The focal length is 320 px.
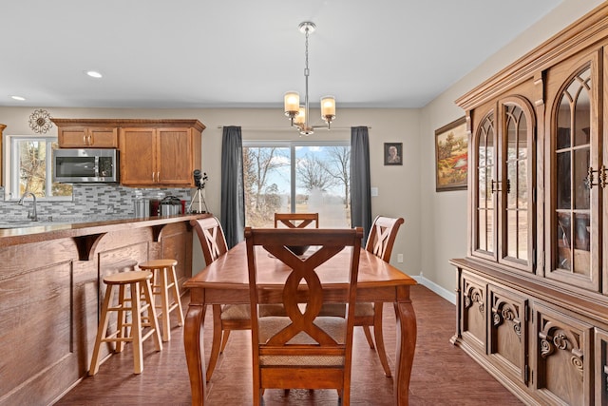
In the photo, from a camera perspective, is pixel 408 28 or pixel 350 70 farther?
pixel 350 70

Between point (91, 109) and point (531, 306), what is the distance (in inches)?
206

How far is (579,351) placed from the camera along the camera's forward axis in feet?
4.90

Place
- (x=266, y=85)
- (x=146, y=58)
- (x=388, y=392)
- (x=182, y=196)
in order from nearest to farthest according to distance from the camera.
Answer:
(x=388, y=392) < (x=146, y=58) < (x=266, y=85) < (x=182, y=196)

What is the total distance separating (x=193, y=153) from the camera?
161 inches

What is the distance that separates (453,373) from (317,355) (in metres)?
1.31

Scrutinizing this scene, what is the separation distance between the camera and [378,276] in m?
1.56

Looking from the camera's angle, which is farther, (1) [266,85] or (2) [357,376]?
(1) [266,85]

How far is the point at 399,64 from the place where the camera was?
310 centimetres

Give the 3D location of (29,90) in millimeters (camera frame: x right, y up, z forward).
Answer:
(-3194, 1306, 3781)

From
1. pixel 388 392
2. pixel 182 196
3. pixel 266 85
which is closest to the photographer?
pixel 388 392

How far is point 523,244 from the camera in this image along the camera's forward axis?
6.32 feet

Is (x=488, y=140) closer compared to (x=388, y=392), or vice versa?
(x=388, y=392)

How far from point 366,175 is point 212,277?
3.13 metres

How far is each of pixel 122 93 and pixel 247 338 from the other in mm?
3197

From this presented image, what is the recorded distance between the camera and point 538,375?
5.71 ft

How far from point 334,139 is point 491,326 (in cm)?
299

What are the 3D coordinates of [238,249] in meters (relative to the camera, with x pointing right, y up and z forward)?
(-0.48, -0.34, 2.40)

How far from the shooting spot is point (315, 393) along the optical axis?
193 cm

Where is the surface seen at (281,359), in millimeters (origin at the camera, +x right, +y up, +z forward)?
(-95, -664, 1374)

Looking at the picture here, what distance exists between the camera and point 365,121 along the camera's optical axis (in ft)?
14.6

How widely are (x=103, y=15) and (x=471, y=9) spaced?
255cm

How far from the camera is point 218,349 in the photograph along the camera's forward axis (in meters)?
2.06
